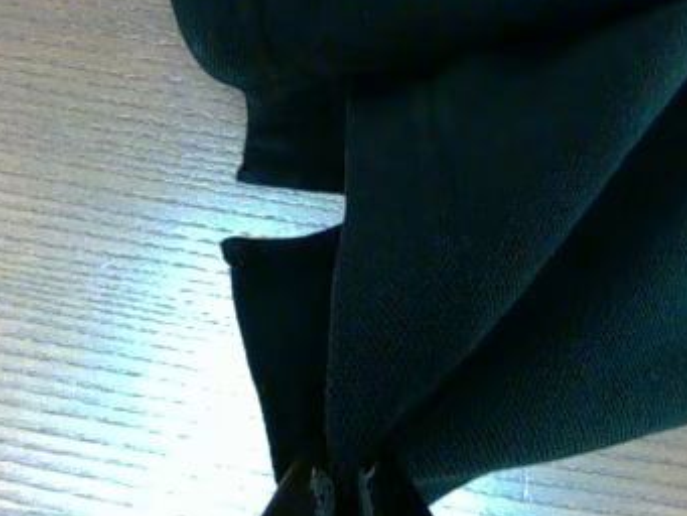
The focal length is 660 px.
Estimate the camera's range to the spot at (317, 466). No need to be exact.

8 cm.

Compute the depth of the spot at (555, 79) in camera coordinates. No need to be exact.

16 cm.

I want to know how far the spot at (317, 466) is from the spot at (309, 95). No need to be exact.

11 cm.

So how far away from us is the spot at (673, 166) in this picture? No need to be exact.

17 cm.

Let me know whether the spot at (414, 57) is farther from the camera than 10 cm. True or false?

True.

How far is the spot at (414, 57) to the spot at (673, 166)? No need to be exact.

8 cm.

